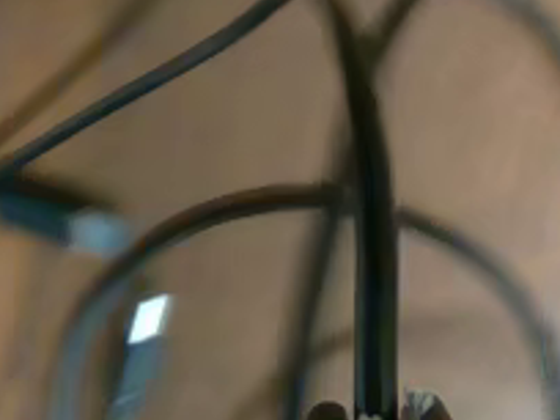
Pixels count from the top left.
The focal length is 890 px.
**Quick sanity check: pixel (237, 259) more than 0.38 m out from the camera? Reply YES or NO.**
NO

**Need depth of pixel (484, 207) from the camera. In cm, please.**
That's 24.3 cm.

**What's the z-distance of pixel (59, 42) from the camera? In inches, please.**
Its depth is about 10.4 in.

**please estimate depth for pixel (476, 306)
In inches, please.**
Depth: 9.7 in.

